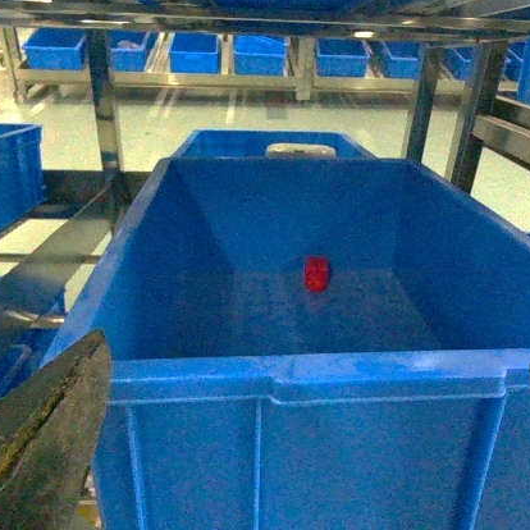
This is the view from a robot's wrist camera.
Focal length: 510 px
fingertips—the crate at [369, 402] distance in m?
0.183
